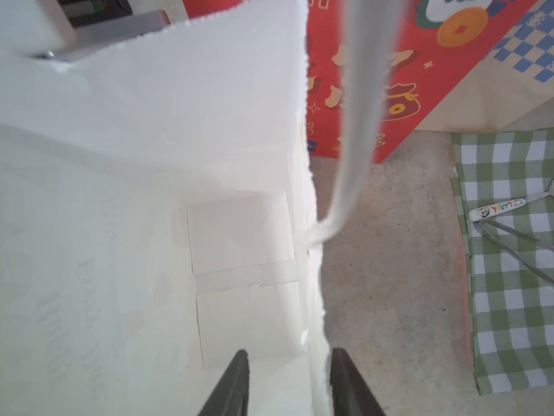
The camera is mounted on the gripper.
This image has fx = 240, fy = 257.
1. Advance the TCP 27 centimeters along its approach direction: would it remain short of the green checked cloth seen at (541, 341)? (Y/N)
N
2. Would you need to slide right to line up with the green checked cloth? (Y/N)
Y
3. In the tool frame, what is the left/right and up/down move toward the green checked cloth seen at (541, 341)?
right: 32.4 centimeters and down: 18.4 centimeters
